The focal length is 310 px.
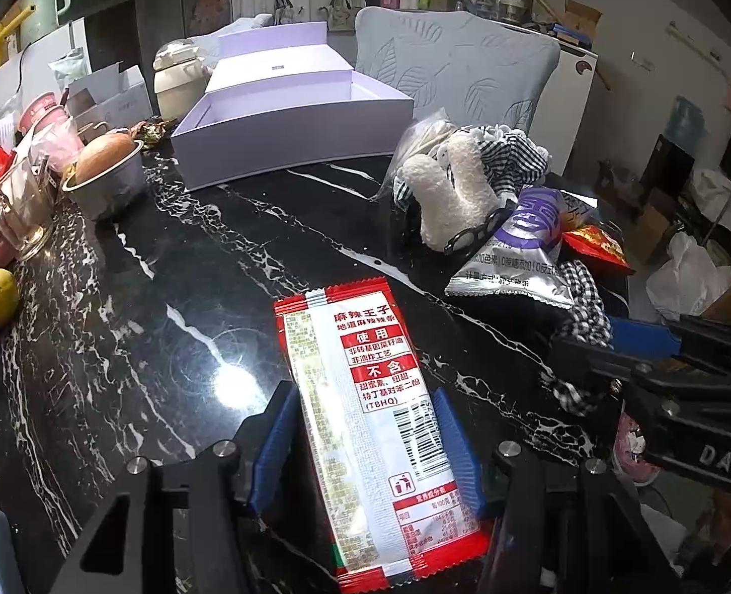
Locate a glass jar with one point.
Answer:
(18, 205)

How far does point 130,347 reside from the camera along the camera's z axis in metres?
0.136

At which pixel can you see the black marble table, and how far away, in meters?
(129, 290), 0.163 meters

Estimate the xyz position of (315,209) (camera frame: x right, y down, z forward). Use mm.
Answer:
(-36, -63, 214)

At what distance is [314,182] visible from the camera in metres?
0.241

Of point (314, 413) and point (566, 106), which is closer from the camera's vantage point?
point (314, 413)

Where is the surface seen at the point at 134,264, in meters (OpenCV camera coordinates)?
(-0.170, -0.026, 0.180)

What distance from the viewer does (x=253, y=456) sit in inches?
2.80

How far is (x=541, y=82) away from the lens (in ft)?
1.318

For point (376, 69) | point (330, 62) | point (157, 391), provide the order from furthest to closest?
1. point (376, 69)
2. point (330, 62)
3. point (157, 391)

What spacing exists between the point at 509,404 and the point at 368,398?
0.066 metres

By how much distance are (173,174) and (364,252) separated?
25.3 centimetres

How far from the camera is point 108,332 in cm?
14.1

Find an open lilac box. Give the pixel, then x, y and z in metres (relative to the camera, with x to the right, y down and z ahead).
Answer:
(290,124), at (-0.064, -0.147, 0.229)

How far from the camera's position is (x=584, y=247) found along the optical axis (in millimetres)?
150

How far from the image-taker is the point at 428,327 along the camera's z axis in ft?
0.492

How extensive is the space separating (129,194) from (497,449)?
0.335 meters

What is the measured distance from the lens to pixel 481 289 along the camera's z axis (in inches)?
5.70

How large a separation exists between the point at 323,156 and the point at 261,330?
18.6 centimetres

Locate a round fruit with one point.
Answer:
(105, 154)

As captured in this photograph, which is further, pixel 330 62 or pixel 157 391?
pixel 330 62
